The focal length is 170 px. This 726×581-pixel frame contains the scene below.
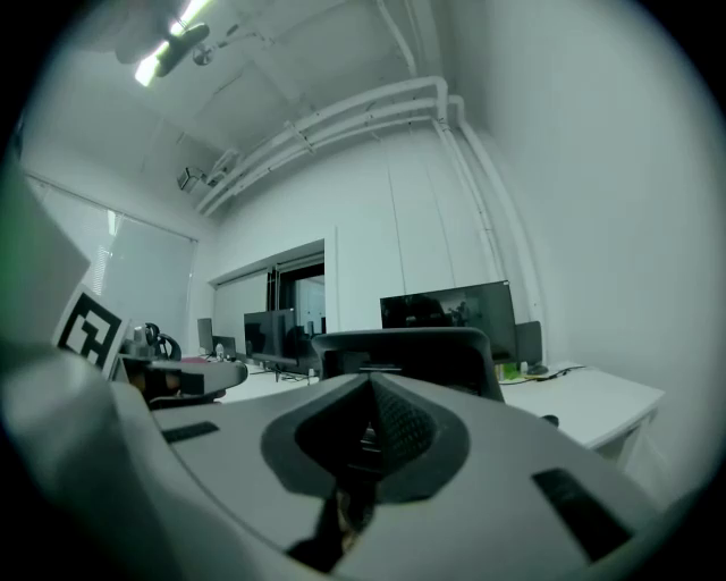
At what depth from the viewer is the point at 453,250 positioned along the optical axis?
101.4 cm

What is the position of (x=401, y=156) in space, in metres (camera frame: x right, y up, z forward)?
(0.285, 1.175, 1.254)

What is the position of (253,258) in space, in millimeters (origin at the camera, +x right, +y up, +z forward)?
(-1281, 362, 1685)

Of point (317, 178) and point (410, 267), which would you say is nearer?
point (410, 267)

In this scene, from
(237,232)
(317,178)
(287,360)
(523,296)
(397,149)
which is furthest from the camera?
(237,232)

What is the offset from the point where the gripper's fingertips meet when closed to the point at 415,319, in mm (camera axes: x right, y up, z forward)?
(238, -88, 702)

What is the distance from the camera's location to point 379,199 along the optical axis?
49.27 inches

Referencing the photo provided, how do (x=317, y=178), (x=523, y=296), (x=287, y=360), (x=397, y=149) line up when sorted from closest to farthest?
(x=523, y=296) < (x=287, y=360) < (x=397, y=149) < (x=317, y=178)

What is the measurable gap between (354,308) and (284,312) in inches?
19.07

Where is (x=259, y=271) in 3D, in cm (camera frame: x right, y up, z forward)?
(-128.5, 22.1, 181.1)

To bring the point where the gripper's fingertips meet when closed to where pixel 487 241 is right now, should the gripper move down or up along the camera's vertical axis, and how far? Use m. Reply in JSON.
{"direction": "up", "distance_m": 0.353}

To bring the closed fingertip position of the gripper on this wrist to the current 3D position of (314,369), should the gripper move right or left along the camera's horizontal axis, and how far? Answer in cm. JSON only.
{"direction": "left", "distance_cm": 36.8}

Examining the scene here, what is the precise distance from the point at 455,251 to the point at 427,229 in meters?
0.24

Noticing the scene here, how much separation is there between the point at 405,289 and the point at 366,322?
33.8cm

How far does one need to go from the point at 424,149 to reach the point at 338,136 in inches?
33.54

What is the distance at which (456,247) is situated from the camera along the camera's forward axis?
1.01 m

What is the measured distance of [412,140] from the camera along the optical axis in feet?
4.08

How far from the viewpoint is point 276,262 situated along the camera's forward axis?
1694mm

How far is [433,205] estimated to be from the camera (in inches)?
43.10

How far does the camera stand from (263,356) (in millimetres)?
1142

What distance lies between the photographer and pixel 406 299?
83.9 cm

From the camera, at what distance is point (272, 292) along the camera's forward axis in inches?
68.26

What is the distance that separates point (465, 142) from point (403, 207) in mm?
867

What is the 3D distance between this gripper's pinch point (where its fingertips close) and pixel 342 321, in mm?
1124

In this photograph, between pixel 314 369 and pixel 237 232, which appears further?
pixel 237 232

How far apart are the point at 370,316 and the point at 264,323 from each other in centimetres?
79.8
